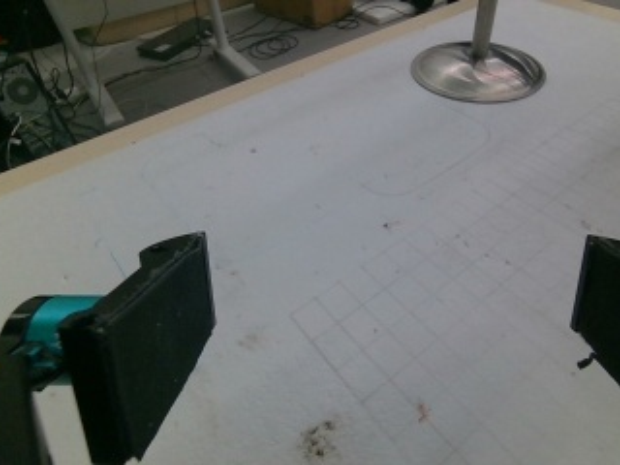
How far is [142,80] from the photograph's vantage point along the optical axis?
6.487 ft

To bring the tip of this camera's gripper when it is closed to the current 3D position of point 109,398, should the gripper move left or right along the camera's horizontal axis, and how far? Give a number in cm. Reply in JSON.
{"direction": "left", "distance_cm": 4.9}

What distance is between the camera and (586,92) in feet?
1.36

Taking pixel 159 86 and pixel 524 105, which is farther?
pixel 159 86

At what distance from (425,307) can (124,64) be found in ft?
7.41

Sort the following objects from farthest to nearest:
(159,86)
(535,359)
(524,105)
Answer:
1. (159,86)
2. (524,105)
3. (535,359)

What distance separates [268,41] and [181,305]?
2.28m

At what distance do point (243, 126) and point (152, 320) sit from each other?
37.8cm

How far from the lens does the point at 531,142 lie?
0.36 metres

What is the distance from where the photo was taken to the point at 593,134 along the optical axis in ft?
1.19

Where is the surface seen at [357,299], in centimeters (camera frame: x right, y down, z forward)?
(3.1, 4.3, 27.0)

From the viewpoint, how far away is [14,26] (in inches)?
87.04

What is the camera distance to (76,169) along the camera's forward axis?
40.9 centimetres

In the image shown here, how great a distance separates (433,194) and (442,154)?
5.7 cm

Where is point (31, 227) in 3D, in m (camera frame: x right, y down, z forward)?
(-0.220, -0.004, 0.356)

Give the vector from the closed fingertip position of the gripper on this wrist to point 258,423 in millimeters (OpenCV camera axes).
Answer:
(-47, 93, 112)

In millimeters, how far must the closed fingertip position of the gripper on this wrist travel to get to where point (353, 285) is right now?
168

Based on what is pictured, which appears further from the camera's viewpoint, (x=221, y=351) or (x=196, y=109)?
(x=196, y=109)

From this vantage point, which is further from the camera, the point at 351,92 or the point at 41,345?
the point at 351,92

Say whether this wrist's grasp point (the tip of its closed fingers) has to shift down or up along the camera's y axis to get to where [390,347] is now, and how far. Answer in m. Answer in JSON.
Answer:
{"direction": "down", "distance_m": 0.060}

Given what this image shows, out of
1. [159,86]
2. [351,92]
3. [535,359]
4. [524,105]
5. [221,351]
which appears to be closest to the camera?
[535,359]

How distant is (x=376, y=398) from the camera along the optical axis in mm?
225

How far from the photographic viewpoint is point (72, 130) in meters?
1.68

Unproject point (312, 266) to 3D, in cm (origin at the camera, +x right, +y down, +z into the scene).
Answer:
(0.3, 2.4, 29.4)

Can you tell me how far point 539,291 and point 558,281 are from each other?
17 mm

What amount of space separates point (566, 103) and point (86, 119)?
1760mm

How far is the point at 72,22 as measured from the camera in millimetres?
1677
